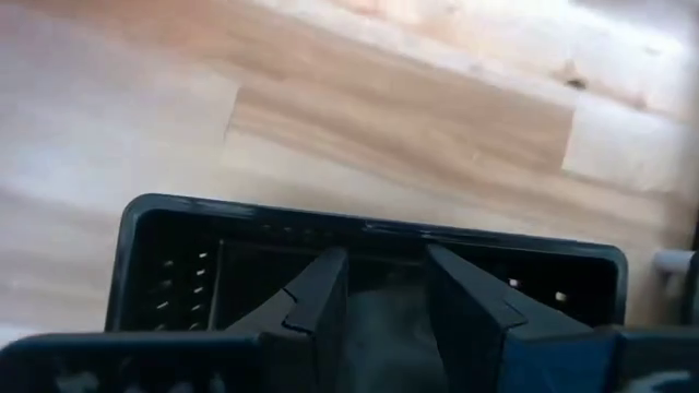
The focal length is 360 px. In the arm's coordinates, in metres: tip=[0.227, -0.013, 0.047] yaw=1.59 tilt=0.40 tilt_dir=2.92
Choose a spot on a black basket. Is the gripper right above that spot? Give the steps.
Black basket: at (212, 252)
Going straight down, the gripper lands at: (362, 239)
Gap right in the picture ≈ -0.067 m
Gap up in the picture ≈ -0.005 m
Picture right, in the arm's axes = (cos(yaw), sin(yaw)) = (cos(1.59), sin(1.59)) = (-0.019, 1.000)
Picture up, in the arm's axes = (-sin(yaw), cos(yaw)) = (-1.000, -0.019)
Move = gap right × picture right + gap up × picture up = -0.067 × (-0.019, 1.000) + (-0.005) × (-1.000, -0.019) = (0.006, -0.067) m
Target = tip + move = (0.227, -0.013) + (0.006, -0.067) = (0.233, -0.080) m
Length of the move = √(0.006² + (-0.067)²) = 0.067 m
Lined up (within 0.02 m)? 0.067 ≥ 0.02, so no
